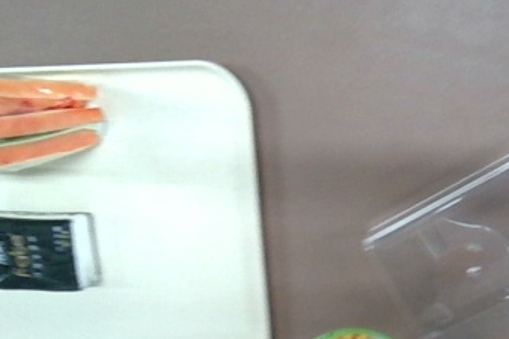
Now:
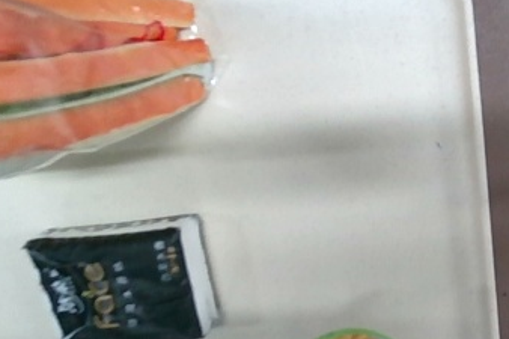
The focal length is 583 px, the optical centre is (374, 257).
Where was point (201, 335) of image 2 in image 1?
[78, 288]
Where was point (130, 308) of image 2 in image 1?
[37, 265]
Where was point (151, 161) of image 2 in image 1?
[64, 176]
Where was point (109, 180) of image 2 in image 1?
[38, 184]
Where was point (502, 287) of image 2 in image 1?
[275, 282]
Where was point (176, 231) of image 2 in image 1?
[69, 221]
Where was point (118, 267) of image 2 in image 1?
[31, 239]
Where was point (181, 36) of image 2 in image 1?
[86, 105]
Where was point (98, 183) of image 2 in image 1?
[31, 185]
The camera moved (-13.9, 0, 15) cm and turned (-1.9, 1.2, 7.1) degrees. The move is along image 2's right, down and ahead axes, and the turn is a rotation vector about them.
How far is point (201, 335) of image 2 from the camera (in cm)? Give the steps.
Match in image 1: (78, 288)
Lens distortion: small
Without the rotation = (78, 288) rotated by (1.9, -1.2, -7.1) degrees = (68, 306)
Disparity in x = 68 - 201 = -133 px
Pixels from centre = 68 - 374 = -306 px
Depth = (focal length · move right - pixels from centre · move ahead) / disparity = (583 · (-13.9) - (-306) · 15) / (-133) = (-8103.7 - (-4590)) / (-133) = -3513.7 / (-133) = 26.4 cm
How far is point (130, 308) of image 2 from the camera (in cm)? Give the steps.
Match in image 1: (37, 265)
Lens distortion: small
Without the rotation = (37, 265) rotated by (1.9, -1.2, -7.1) degrees = (23, 289)
Disparity in x = 23 - 130 = -107 px
Pixels from centre = 23 - 374 = -351 px
Depth = (focal length · move right - pixels from centre · move ahead) / disparity = (583 · (-13.9) - (-351) · 15) / (-107) = (-8103.7 - (-5265)) / (-107) = -2838.7 / (-107) = 26.5 cm
